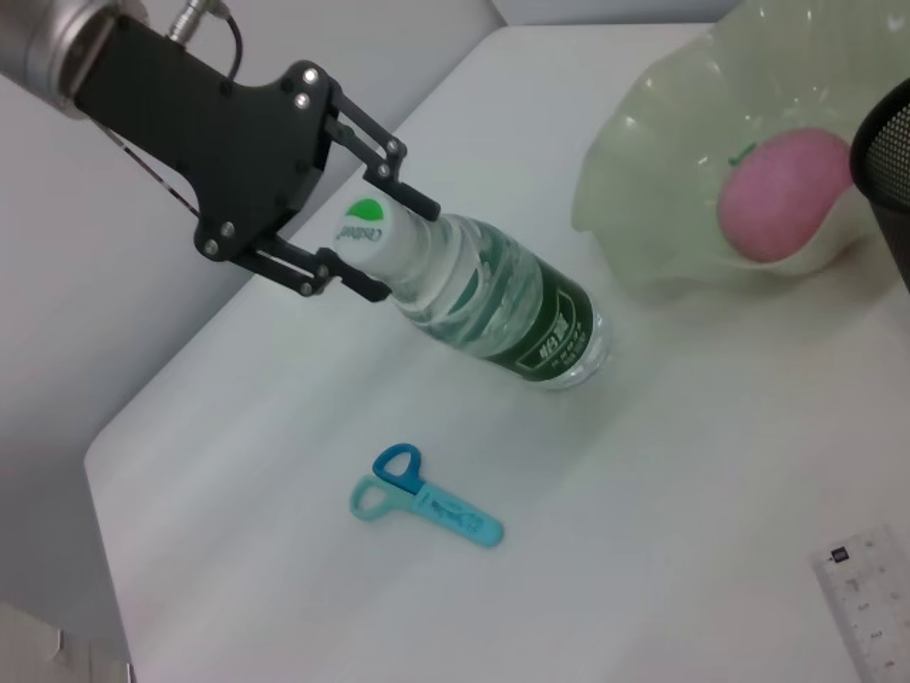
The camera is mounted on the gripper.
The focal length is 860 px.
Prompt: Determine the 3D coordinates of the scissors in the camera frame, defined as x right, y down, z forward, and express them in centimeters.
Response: (-3.1, 8.5, 48.3)

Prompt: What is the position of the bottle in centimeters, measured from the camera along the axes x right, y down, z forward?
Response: (-0.1, -2.7, 37.5)

